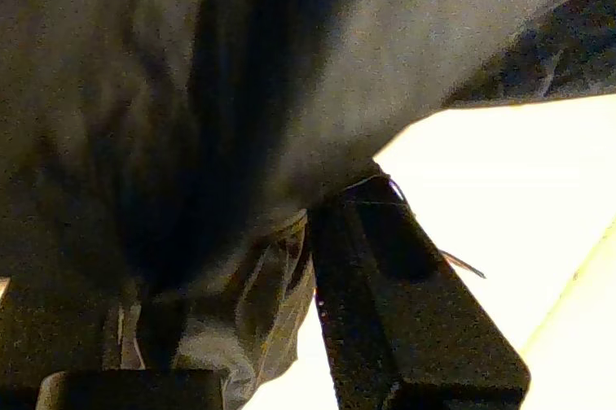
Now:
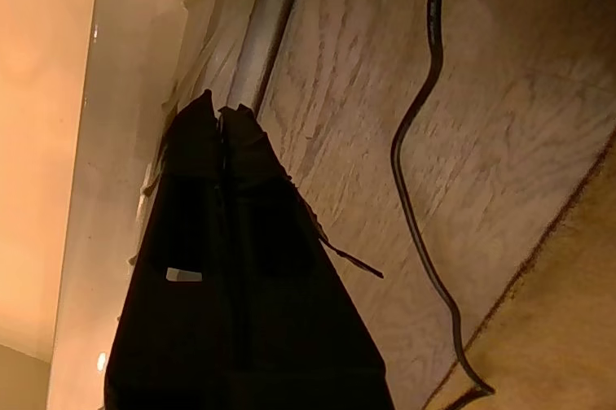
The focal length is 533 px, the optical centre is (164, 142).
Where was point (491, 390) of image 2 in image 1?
out of view
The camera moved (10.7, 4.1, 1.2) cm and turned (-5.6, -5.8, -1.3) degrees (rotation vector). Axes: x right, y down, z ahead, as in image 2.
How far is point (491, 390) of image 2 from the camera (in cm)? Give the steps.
Same point in image 1: out of view, so can't triangulate
Depth ~ 62.8 cm
